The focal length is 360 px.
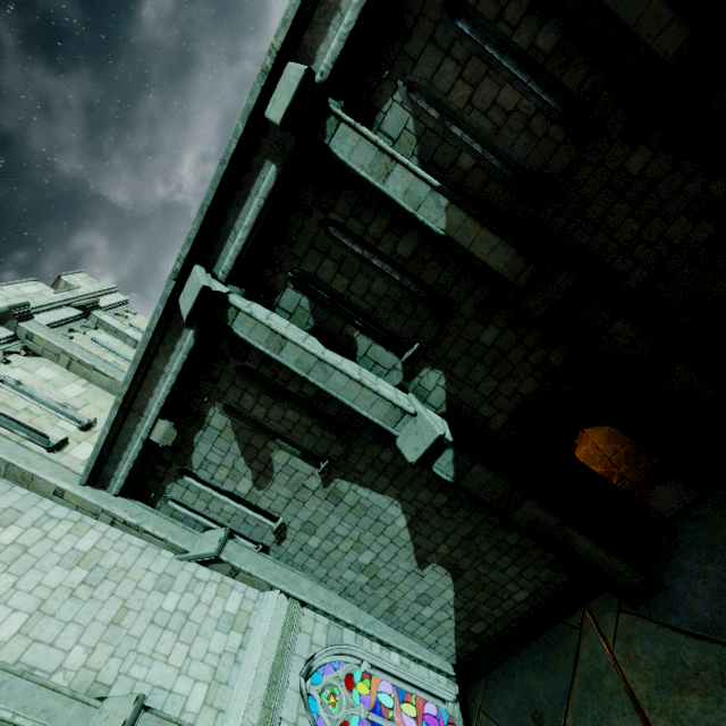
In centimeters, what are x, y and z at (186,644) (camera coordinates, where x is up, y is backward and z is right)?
(-535, -689, -335)

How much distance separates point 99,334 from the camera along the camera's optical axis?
41.6ft

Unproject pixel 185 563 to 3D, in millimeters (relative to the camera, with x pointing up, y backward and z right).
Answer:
(-4456, -8078, -3951)

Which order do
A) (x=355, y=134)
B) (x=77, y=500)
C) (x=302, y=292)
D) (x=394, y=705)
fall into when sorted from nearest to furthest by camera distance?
1. (x=355, y=134)
2. (x=302, y=292)
3. (x=77, y=500)
4. (x=394, y=705)

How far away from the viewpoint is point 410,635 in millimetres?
9086

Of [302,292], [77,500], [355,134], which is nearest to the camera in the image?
[355,134]

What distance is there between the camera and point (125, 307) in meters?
14.6

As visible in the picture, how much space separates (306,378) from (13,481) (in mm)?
6846

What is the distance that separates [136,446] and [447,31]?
8906 millimetres

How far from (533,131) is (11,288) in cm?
1522

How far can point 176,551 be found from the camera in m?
8.09

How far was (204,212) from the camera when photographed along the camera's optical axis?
5621 mm

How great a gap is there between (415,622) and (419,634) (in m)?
0.43

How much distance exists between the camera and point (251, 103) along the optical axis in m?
5.05

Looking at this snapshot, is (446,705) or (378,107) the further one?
(446,705)

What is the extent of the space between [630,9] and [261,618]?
38.2ft

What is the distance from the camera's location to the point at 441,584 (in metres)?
8.41

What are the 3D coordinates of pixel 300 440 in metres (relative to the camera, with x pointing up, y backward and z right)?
(-1.61, -7.50, -1.30)

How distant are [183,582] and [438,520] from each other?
5.61 meters

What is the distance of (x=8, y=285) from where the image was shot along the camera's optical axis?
1171 centimetres

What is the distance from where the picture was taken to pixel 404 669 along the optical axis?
8711 millimetres

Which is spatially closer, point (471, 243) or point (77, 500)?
point (471, 243)

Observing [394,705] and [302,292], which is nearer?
[302,292]
